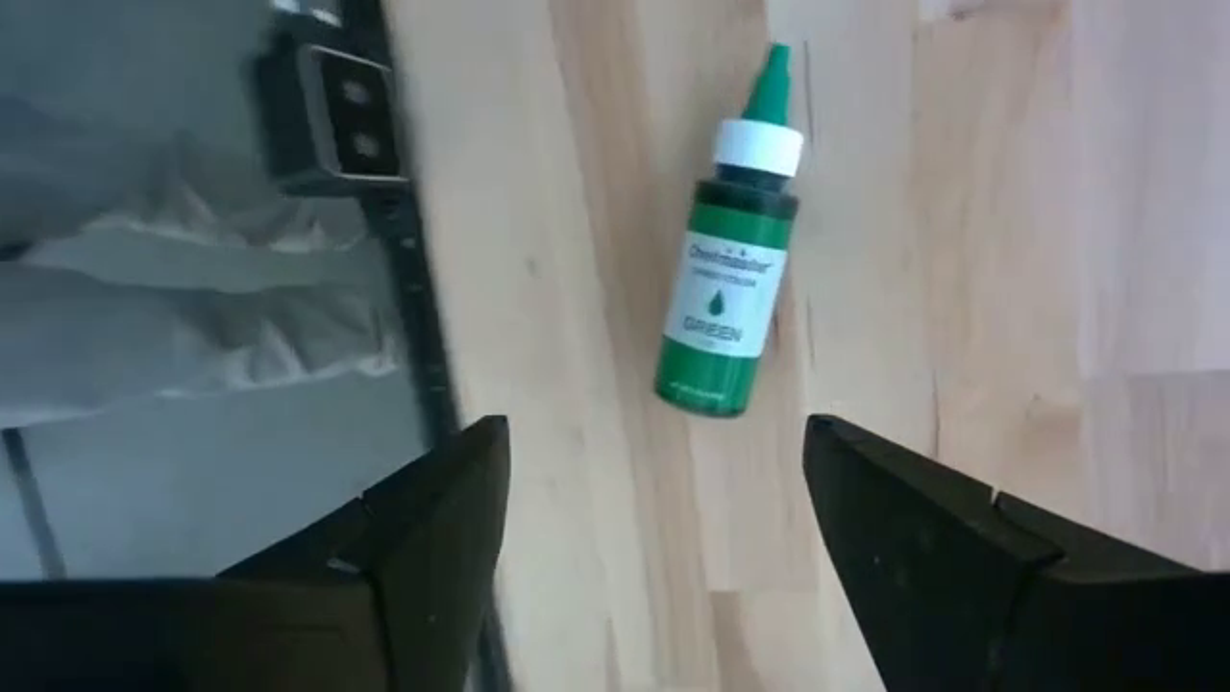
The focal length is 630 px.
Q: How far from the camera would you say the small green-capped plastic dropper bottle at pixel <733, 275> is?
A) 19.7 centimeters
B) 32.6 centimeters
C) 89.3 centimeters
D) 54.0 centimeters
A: A
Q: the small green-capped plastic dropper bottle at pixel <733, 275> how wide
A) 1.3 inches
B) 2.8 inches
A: A
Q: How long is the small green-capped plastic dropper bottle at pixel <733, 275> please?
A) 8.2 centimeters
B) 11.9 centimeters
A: B
